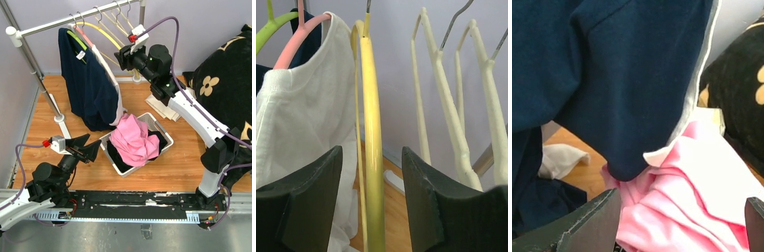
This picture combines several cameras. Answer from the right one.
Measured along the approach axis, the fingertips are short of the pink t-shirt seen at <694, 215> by 5.5 centimetres.
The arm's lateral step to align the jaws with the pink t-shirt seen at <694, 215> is 0.9 centimetres to the right.
